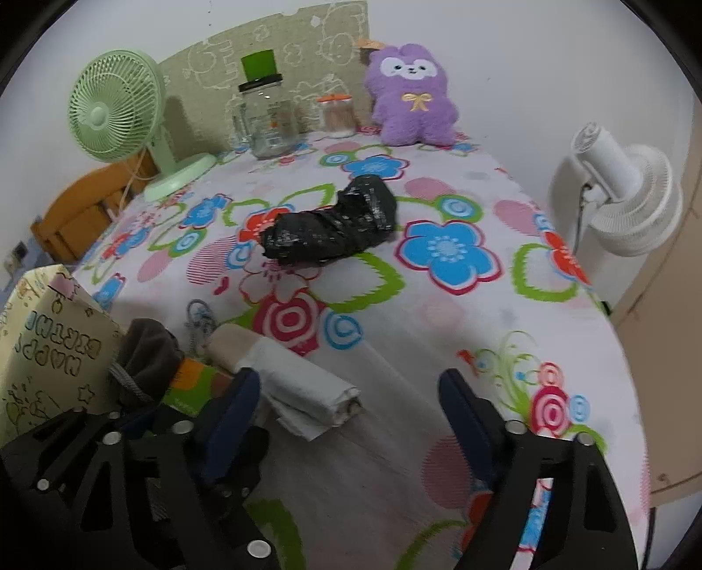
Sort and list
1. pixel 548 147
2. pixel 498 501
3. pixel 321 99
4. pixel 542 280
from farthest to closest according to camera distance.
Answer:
pixel 548 147, pixel 321 99, pixel 542 280, pixel 498 501

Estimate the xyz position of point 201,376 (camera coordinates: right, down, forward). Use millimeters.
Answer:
(-73, 38, 117)

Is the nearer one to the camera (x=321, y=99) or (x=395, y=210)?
(x=395, y=210)

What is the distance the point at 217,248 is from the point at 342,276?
13.1 centimetres

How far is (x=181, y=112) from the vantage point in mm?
399

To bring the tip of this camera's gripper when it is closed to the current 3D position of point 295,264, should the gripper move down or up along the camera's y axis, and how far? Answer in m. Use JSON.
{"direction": "up", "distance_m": 0.063}

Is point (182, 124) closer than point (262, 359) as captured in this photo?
No

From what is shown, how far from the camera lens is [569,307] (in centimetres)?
14.1

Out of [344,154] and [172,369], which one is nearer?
[172,369]

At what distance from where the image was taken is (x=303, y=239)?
17.7 centimetres

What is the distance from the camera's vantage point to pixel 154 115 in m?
0.257

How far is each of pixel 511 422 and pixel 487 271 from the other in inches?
4.99

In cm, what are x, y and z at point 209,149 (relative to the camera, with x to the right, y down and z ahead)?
(-31.4, -34.1, 47.9)

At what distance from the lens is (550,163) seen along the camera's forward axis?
0.439 meters

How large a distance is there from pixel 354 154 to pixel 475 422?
360 mm

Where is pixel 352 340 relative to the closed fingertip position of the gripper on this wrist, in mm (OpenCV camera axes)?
(1, -14, 20)

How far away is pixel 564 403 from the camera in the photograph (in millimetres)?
104

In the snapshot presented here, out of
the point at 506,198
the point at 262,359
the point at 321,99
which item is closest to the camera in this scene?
the point at 262,359

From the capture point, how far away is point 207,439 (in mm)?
63

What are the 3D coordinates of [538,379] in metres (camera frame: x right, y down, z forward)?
(0.103, 0.043, 0.116)

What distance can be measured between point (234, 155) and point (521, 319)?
0.535 metres

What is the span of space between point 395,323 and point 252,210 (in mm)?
203

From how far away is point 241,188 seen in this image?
31.5 centimetres

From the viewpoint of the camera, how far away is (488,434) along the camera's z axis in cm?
6.5

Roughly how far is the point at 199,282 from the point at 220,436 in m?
0.166

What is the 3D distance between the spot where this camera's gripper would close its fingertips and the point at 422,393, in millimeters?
37

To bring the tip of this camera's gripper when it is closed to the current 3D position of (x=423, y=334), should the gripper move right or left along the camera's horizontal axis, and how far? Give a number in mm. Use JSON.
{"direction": "right", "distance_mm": 41}
